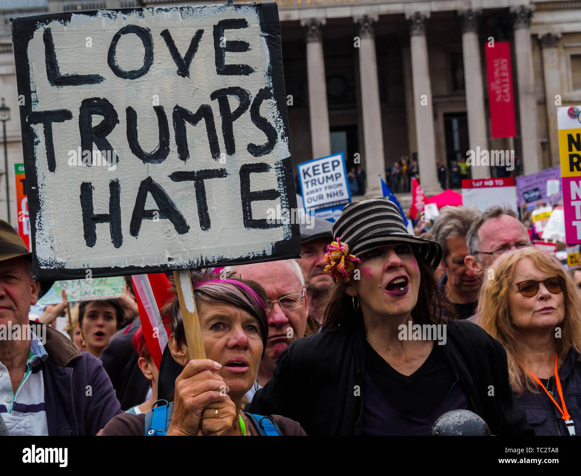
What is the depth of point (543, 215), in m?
14.488
